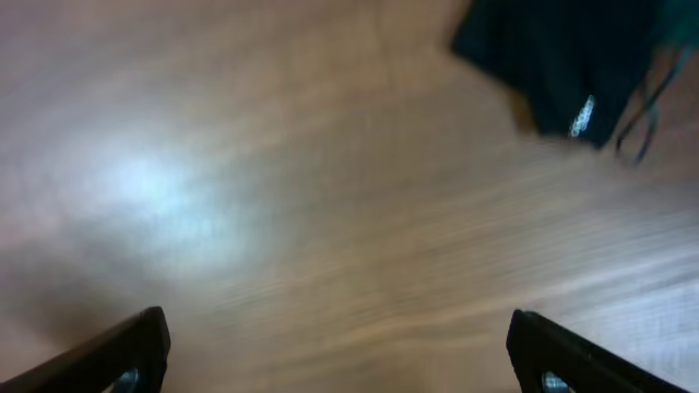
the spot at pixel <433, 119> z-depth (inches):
14.3
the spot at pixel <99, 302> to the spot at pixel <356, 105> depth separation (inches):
2.5
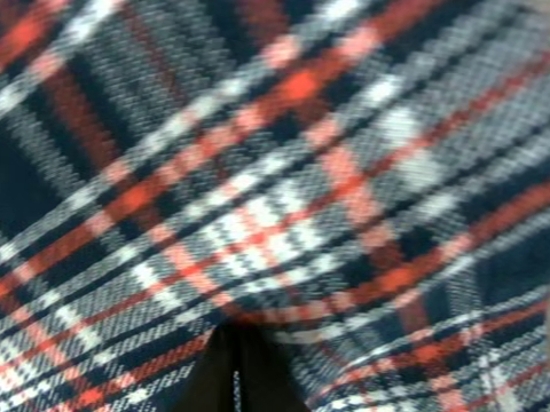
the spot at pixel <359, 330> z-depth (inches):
3.5
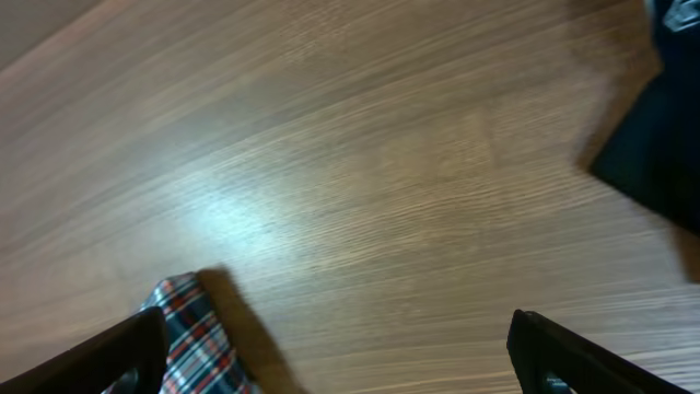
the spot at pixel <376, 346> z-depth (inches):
13.0
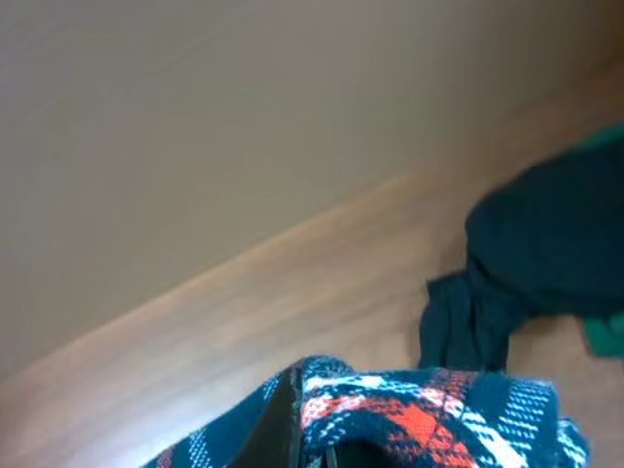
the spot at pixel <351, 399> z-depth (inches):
3.0
